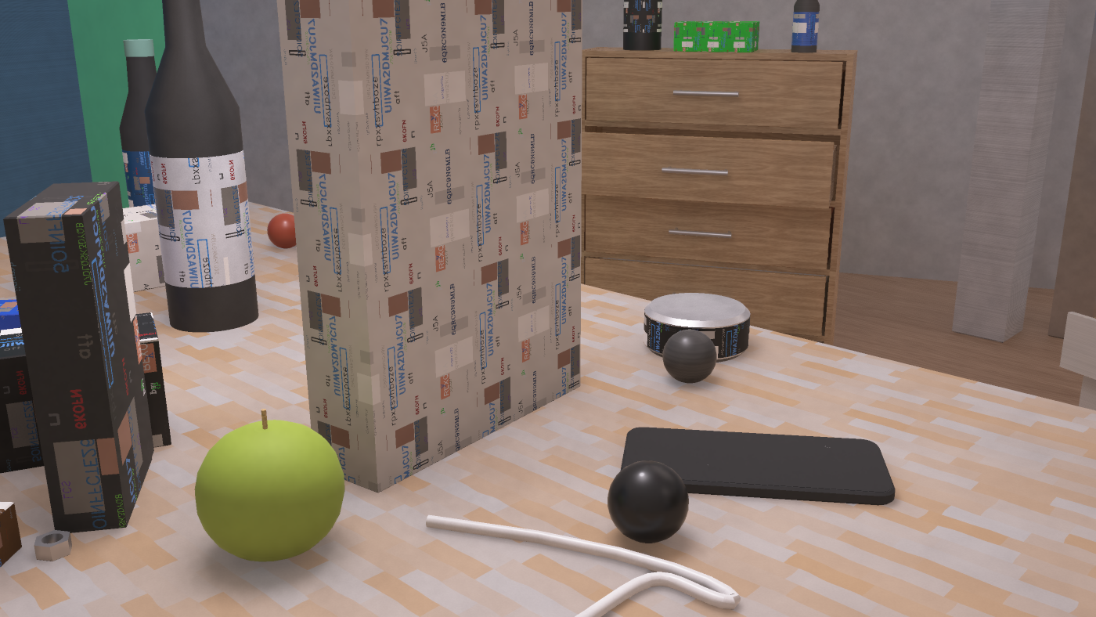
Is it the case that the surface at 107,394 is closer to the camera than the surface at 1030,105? yes
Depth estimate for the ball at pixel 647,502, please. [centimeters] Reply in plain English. It's roughly 51.8 cm from the lens.
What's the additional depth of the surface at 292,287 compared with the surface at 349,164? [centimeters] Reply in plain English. By about 46.9 cm.
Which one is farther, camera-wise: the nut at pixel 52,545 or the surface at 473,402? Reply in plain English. The surface at 473,402, I'd say.
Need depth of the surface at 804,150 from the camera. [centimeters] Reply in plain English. 214.7 cm, roughly.
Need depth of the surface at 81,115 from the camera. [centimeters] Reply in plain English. That's 402.5 cm.
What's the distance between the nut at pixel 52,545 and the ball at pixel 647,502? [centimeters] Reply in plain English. Estimated: 30.6 cm.
